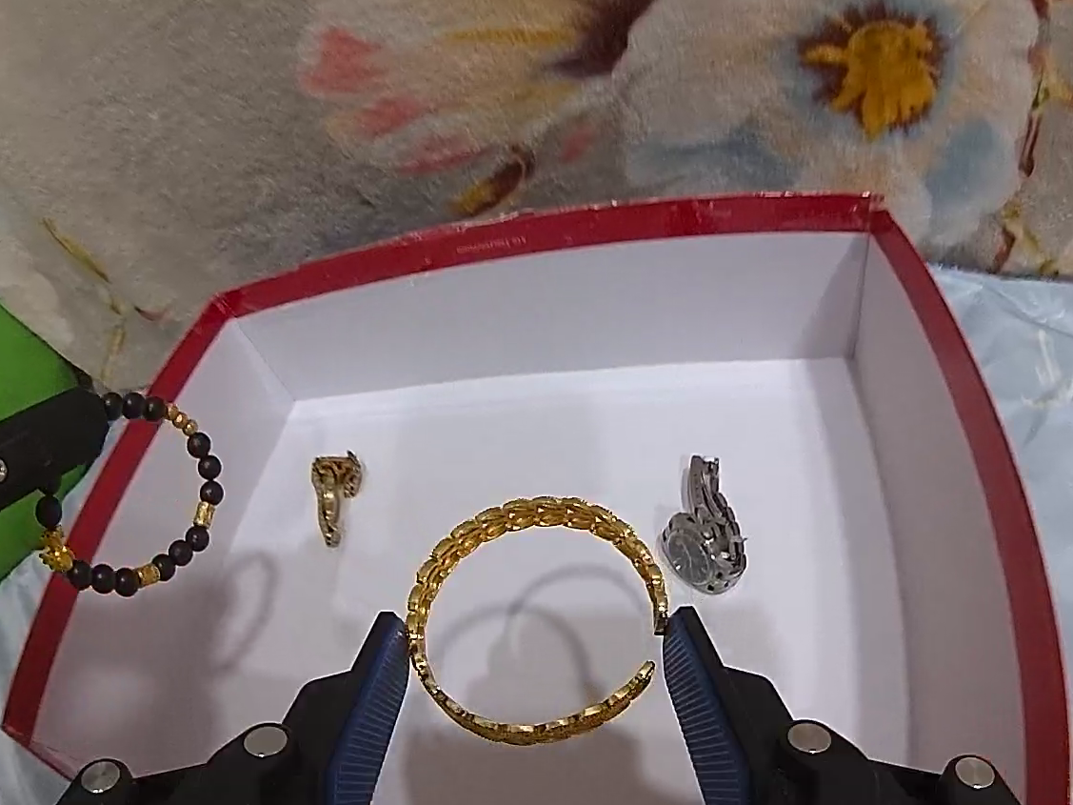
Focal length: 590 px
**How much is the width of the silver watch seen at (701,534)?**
The true width of the silver watch seen at (701,534) is 3.0 cm.

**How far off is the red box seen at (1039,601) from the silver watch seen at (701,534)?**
The distance separating the silver watch seen at (701,534) and the red box seen at (1039,601) is roughly 12.7 cm.

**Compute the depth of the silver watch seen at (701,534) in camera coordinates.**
The camera sees the silver watch seen at (701,534) at a depth of 21.0 cm.

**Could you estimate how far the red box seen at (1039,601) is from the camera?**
The camera is separated from the red box seen at (1039,601) by 9.3 cm.

